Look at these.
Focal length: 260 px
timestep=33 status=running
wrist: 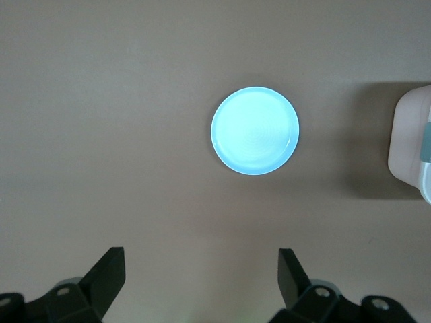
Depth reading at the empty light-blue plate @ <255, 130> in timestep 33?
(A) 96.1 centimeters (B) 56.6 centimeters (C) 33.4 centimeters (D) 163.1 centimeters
B
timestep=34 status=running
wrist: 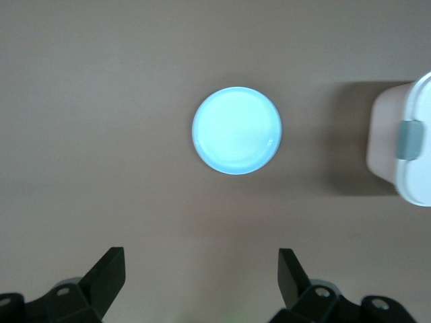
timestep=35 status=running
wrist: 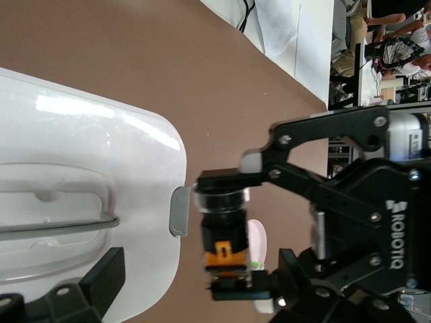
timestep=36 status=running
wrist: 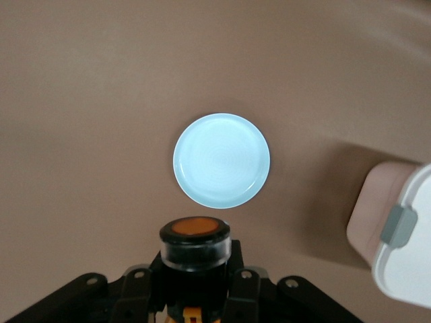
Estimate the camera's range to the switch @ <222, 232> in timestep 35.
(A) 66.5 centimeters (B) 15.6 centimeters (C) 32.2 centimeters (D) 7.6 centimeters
B
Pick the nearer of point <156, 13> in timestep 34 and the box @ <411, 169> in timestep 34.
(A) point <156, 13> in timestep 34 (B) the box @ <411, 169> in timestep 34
B
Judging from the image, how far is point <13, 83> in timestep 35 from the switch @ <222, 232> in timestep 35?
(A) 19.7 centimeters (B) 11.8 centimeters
A
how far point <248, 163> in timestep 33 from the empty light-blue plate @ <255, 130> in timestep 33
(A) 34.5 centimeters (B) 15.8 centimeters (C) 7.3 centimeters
C
